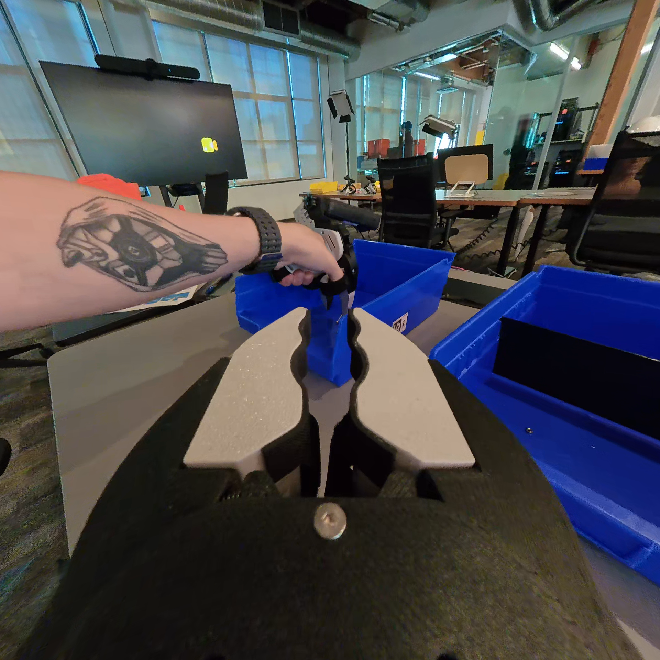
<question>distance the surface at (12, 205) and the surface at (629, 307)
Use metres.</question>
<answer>~0.572 m</answer>
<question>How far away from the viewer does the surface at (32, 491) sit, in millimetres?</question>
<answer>It's about 1017 mm away.</answer>
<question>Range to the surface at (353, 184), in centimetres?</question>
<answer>The camera is 304.7 cm from the surface at (353, 184).</answer>
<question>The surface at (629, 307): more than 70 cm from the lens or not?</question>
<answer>No.</answer>
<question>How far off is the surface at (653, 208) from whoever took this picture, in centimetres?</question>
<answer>The depth is 141.3 cm.</answer>
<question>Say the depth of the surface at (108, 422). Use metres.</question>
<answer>It's roughly 0.315 m from the lens.</answer>
